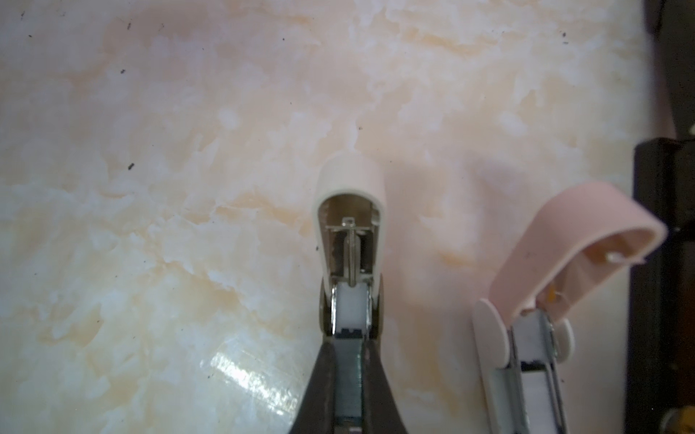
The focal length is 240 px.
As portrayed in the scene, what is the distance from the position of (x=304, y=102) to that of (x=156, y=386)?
0.166 meters

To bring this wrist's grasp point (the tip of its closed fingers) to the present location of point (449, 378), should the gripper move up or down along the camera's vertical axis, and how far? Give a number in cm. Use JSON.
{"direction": "down", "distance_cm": 2.0}

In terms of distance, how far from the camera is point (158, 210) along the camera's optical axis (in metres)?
0.144

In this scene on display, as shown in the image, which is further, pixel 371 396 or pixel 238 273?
pixel 238 273

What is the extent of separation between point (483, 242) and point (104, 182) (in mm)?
226

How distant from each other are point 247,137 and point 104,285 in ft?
0.364

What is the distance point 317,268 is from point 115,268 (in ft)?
0.377

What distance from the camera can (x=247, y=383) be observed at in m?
0.119

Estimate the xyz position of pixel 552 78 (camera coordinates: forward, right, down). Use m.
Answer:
(0.150, 0.128, -0.080)

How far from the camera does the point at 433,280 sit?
4.92 inches

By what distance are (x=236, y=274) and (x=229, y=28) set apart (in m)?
0.165

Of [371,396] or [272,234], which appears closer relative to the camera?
[371,396]

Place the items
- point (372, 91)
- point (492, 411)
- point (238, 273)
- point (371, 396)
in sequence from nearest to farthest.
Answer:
point (371, 396) → point (492, 411) → point (238, 273) → point (372, 91)

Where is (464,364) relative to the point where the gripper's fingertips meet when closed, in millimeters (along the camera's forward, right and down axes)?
(21, 57, 15)

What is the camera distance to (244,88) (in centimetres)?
16.2

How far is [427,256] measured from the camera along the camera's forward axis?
0.420 ft

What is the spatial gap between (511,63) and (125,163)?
0.251m

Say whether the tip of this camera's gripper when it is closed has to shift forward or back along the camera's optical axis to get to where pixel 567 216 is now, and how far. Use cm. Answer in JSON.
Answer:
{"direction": "back", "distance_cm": 2.8}

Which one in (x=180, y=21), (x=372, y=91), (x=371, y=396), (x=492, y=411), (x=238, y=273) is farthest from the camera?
(x=180, y=21)

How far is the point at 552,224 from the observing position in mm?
69

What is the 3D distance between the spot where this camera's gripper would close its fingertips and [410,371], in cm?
4.3

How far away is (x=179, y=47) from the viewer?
0.174 metres

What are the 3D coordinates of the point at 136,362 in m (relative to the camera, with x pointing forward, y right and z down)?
(0.124, -0.107, 0.070)

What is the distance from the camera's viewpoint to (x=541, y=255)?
73 mm

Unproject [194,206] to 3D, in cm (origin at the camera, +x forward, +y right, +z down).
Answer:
(14.3, -8.9, -0.6)

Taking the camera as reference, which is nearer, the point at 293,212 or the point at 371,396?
the point at 371,396

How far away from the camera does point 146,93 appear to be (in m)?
0.165
